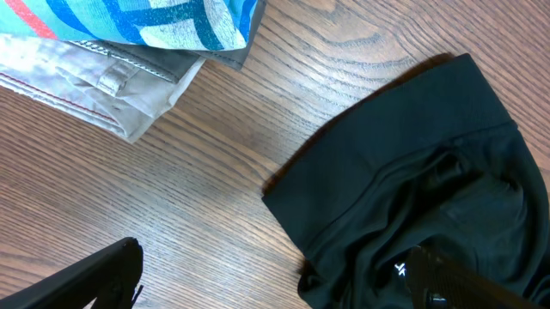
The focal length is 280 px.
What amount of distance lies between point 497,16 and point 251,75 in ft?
0.62

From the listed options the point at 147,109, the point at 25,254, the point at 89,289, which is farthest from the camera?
the point at 25,254

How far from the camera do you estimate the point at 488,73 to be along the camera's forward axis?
0.22 m

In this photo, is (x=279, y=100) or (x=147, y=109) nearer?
(x=147, y=109)

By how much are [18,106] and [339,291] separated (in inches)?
10.97

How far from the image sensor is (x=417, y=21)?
20.3 cm

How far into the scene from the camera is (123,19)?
0.11 meters

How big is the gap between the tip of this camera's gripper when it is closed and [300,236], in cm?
12.5

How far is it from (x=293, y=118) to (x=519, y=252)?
0.713 feet

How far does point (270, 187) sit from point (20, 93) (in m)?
0.18

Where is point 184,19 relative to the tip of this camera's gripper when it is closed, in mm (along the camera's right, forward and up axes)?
(-36, 16, 88)

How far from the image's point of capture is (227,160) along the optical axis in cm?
21.5

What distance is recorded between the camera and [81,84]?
162 millimetres

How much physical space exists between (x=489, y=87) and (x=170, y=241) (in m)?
0.27

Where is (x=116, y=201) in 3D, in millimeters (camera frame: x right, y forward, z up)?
(-123, 214, -36)

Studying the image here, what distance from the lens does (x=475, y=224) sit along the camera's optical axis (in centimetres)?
20.8

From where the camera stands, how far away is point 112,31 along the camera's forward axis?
0.379 feet

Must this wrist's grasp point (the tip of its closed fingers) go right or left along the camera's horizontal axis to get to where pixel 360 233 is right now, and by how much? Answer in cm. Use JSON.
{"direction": "right", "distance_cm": 6.4}

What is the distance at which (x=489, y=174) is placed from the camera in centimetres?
20.4

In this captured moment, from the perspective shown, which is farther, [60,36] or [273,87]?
[273,87]

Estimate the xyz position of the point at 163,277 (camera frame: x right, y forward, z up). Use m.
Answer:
(-0.096, 0.236, -0.105)

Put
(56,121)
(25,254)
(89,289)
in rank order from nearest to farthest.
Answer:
(89,289), (56,121), (25,254)

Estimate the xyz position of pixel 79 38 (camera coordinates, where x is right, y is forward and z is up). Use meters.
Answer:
(-0.088, 0.123, 0.052)

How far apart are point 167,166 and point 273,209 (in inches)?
3.45

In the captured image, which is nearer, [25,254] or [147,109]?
[147,109]

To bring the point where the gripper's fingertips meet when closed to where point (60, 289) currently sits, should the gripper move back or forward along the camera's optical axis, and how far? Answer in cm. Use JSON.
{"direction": "back", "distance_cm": 3.4}

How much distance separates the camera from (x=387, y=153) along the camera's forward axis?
0.702ft
